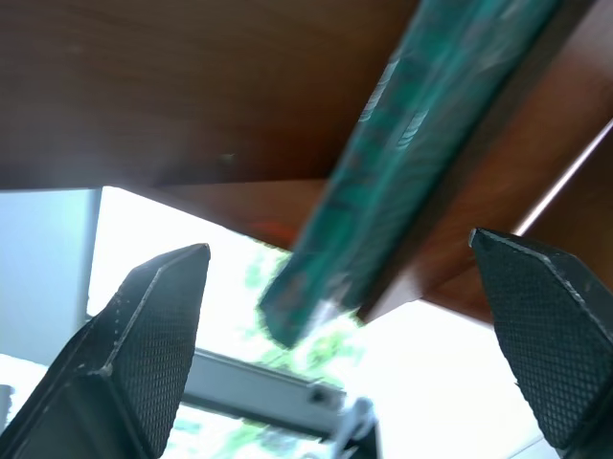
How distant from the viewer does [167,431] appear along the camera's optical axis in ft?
0.258

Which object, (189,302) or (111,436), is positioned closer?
(111,436)

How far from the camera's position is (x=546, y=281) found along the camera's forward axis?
73mm

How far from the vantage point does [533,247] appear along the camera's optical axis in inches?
3.24

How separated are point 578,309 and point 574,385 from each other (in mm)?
14

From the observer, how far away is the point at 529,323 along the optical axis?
0.259 ft

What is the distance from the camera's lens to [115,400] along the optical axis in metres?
0.062

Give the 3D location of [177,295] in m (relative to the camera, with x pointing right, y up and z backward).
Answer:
(-0.028, -0.014, -0.083)

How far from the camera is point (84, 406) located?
0.059m

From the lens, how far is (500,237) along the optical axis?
9.3 centimetres

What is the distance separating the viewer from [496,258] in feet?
0.307

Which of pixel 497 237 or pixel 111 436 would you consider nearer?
pixel 111 436

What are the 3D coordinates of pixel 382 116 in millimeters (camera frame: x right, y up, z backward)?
(23, 34, -113)

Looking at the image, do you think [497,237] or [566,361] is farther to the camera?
[497,237]

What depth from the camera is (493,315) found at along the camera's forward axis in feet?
0.313

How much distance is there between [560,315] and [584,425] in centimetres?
1.9

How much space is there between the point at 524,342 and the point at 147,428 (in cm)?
7.9

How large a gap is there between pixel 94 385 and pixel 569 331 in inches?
3.19

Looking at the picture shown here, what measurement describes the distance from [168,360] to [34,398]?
0.024 meters

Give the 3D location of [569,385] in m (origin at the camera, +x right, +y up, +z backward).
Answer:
(0.047, -0.028, -0.067)

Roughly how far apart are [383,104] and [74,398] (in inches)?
4.03
